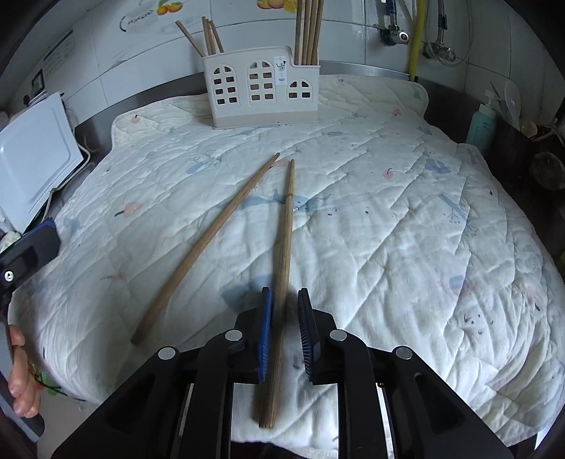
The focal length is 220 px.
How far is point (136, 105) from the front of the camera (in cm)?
36.8

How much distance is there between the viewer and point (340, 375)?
0.062 meters

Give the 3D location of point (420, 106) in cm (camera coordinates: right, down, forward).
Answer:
(34.0, -32.8, 37.6)

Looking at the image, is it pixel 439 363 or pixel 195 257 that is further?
pixel 195 257

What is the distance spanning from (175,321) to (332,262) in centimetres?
11.2

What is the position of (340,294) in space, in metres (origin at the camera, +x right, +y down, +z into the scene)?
(0.036, 0.033, 0.128)

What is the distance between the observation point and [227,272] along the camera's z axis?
14.5cm

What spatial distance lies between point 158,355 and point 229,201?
0.156 metres

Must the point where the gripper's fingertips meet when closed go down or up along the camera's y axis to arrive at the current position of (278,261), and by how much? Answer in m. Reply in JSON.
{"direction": "up", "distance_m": 0.022}

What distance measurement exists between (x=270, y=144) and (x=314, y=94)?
138 millimetres

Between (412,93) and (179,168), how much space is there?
51.6cm

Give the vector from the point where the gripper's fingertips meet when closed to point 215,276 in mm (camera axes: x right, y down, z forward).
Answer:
(-47, -12, 14)

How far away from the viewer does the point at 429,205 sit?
17.7 cm

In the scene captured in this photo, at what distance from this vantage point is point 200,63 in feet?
1.117

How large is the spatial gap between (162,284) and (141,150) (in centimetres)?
33.8

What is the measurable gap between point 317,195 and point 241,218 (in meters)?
0.072

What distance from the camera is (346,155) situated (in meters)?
0.248

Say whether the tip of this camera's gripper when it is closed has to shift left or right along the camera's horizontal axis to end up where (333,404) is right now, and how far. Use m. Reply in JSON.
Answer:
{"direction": "right", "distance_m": 0.025}

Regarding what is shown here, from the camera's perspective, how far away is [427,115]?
395 millimetres

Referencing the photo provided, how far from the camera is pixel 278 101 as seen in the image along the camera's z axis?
0.310 meters

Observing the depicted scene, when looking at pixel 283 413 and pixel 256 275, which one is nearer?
pixel 283 413

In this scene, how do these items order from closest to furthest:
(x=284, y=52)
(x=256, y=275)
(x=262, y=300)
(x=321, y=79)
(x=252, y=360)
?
(x=252, y=360) < (x=262, y=300) < (x=256, y=275) < (x=284, y=52) < (x=321, y=79)

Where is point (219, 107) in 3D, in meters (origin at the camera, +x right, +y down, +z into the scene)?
(-0.108, -0.230, 0.318)

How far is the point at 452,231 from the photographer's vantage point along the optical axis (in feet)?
0.507

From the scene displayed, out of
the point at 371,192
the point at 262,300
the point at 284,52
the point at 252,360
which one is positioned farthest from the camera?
the point at 284,52

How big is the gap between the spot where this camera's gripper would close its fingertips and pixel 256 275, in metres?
0.026

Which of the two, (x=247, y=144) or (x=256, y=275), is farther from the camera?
(x=247, y=144)
